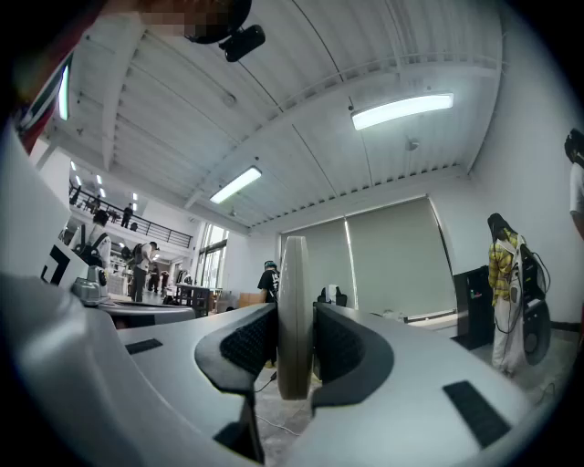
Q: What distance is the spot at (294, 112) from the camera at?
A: Maybe 137.0 cm.
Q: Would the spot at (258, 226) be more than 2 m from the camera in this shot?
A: Yes
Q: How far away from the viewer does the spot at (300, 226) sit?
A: Estimated at 381.1 cm.
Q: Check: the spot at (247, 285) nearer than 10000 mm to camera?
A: Yes
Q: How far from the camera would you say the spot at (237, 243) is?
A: The spot at (237, 243) sits about 483.7 cm away.
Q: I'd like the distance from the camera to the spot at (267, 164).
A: I'd say 225.7 cm.
